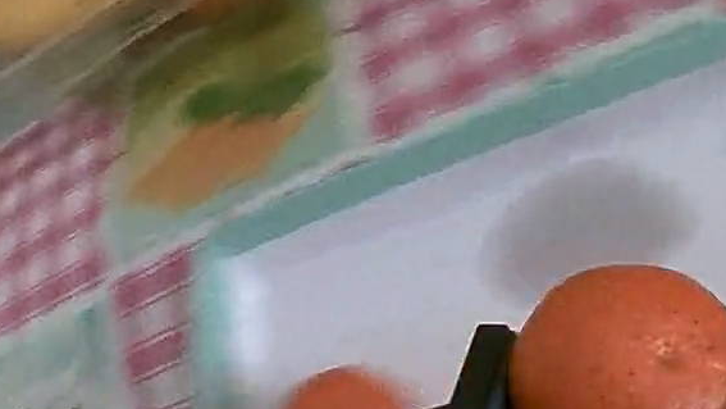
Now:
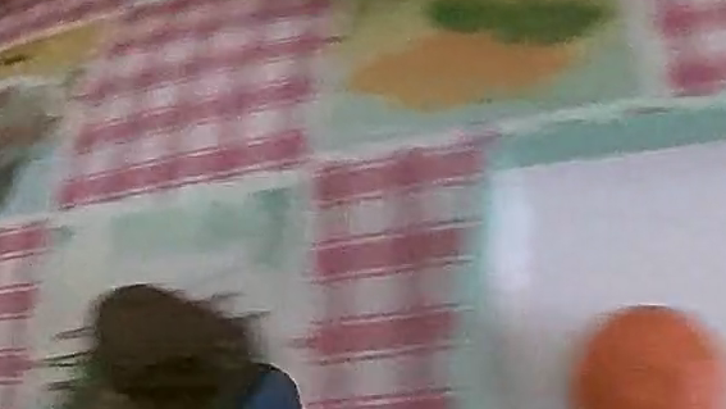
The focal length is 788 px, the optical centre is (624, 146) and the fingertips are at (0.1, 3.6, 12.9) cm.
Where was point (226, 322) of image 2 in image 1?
out of view
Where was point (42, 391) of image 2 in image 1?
out of view
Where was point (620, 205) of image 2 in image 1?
[336, 265]
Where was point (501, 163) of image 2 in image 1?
[219, 256]
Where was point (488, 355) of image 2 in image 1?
out of view
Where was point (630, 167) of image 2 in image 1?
[337, 226]
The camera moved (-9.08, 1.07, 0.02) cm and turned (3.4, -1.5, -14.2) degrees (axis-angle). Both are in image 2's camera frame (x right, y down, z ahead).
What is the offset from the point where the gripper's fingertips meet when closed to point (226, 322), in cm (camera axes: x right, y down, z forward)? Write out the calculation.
Match in image 1: out of view, so can't triangulate
Depth by eye: about 20.6 cm
Right of the camera: about -11.7 cm
Down from the camera: about 5.2 cm
From the fingertips = (right, down, depth) - fingertips = (-11.7, 5.2, 20.6) - (0.1, 3.6, 12.9) = (-11.8, 1.6, 7.7) cm
Would closing now pinch that exact spot? no
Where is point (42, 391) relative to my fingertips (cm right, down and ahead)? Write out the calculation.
Match in image 1: out of view, so can't triangulate
Depth by eye: about 21.2 cm
Right of the camera: about -20.5 cm
Down from the camera: about 8.6 cm
From the fingertips = (right, down, depth) - fingertips = (-20.5, 8.6, 21.2) - (0.1, 3.6, 12.9) = (-20.6, 5.0, 8.3) cm
Would closing now pinch that exact spot? no
